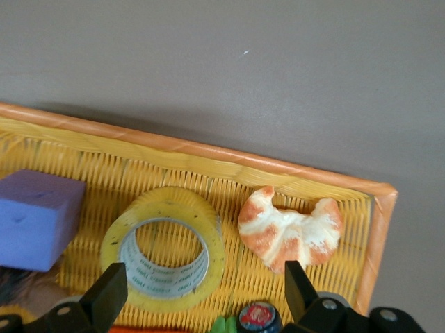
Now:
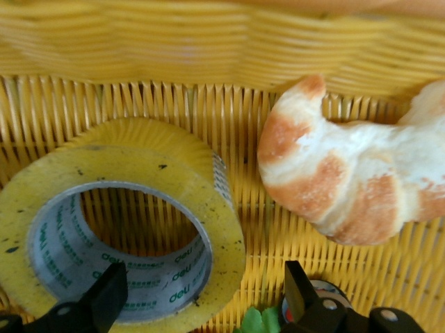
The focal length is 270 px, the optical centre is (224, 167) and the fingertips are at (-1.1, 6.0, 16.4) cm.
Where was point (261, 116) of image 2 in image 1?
[243, 198]
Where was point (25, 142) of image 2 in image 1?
[119, 190]
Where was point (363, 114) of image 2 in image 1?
[297, 206]
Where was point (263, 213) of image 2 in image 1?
[237, 252]
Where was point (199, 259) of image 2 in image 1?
[197, 269]
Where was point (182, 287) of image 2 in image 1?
[186, 283]
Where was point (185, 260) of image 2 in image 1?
[188, 271]
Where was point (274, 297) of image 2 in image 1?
[236, 311]
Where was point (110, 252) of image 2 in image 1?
[144, 260]
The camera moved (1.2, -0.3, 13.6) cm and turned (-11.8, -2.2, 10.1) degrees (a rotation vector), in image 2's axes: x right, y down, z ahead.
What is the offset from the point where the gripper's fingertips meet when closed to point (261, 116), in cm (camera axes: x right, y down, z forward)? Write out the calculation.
Match in image 1: (243, 198)
Lens distortion: small
Corrected for the turn = (243, 198) rotated by (11.8, 2.2, -10.1) degrees = (254, 138)
Disparity in y = 138 − 116 = 22 px
Pixels from centre = 138 − 167 = -29 px
Depth = (focal length × move down − pixels from centre × move ahead) / disparity = (270 × (-0.3) − (-29) × 13.6) / 22 = (-81 − (-394.4)) / 22 = 313.4 / 22 = 14.2 cm
Right of the camera = (x − centre x) × depth / focal length = (261 − 224) × 14.2 / 270 = 1.9 cm
Down from the camera = (y − centre y) × depth / focal length = (116 − 167) × 14.2 / 270 = -2.7 cm
From the fingertips = (right, down, depth) − fingertips = (1.9, -2.7, 14.2) − (-1.1, 6.0, 16.4) = (3.0, -8.7, -2.2) cm
Between the fingers? no
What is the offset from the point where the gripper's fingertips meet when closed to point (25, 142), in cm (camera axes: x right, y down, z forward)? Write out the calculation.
Match in image 1: (119, 190)
Lens distortion: small
Corrected for the turn = (119, 190) rotated by (11.8, 2.2, -10.1) degrees = (132, 151)
Disparity in x = 132 − 25 = 107 px
Pixels from centre = 132 − 224 = -92 px
Depth = (focal length × move right − pixels from centre × move ahead) / disparity = (270 × 1.2 − (-92) × 13.6) / 107 = (324 − (-1251.2)) / 107 = 1575.2 / 107 = 14.7 cm
Right of the camera ≈ -11.0 cm
Down from the camera ≈ -1.4 cm
From the fingertips = (right, down, depth) − fingertips = (-11.0, -1.4, 14.7) − (-1.1, 6.0, 16.4) = (-9.9, -7.4, -1.7) cm
Between the fingers? no
